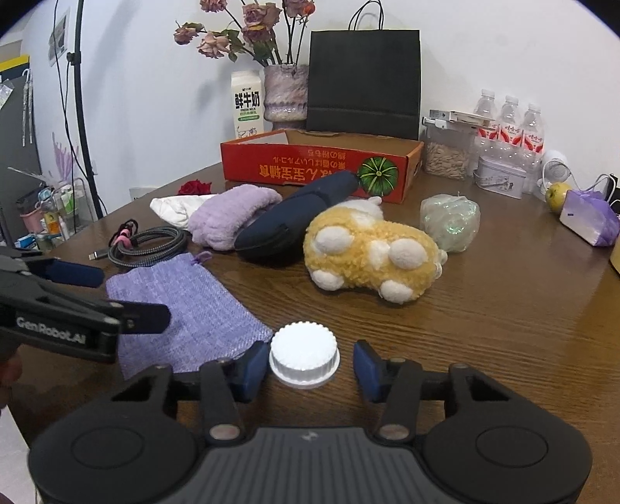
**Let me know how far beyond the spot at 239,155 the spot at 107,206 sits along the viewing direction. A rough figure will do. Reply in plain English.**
Depth difference is 82 cm.

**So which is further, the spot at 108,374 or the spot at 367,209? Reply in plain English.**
The spot at 367,209 is the more distant one.

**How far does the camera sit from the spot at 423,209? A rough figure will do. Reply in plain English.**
Somewhere near 27 cm.

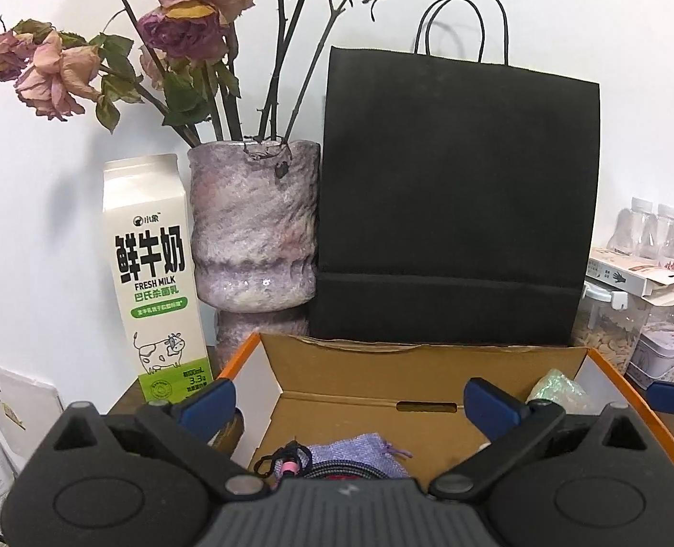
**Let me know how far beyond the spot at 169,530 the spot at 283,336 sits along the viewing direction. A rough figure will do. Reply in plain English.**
Depth difference is 27 cm.

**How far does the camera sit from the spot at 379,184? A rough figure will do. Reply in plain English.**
Somewhere near 29 cm.

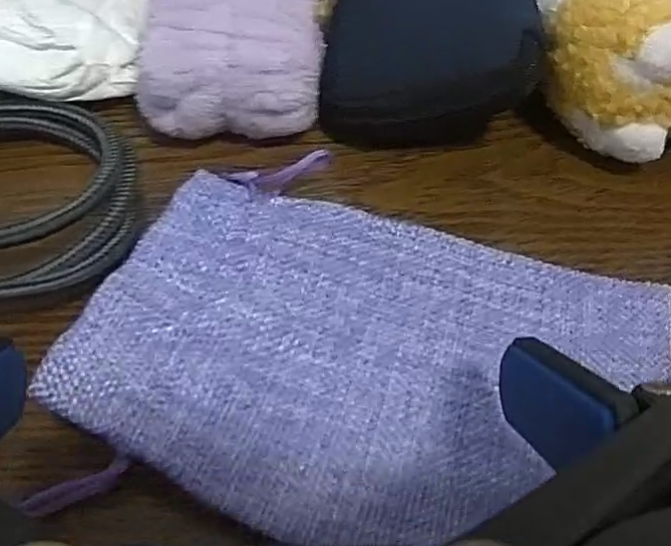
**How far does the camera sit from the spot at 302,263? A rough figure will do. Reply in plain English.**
Somewhere near 19 cm.

